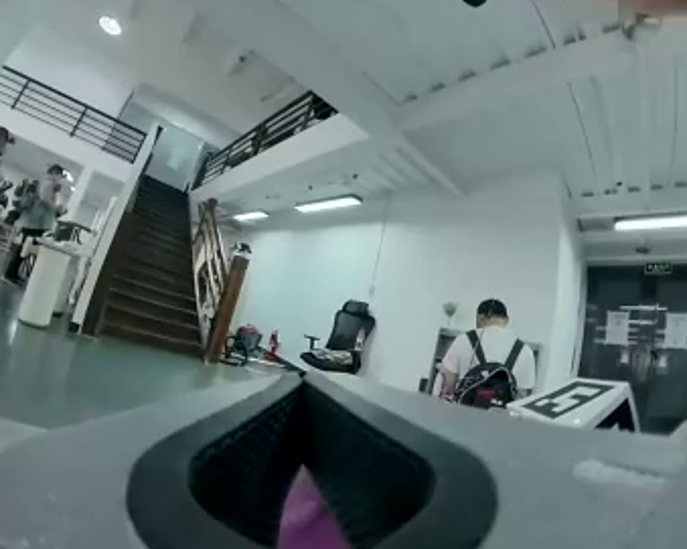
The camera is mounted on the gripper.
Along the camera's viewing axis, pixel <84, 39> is 161.4 in out.
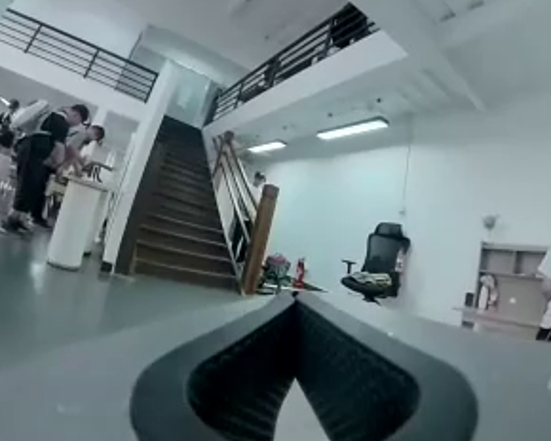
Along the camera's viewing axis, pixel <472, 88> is 85.4 in out.
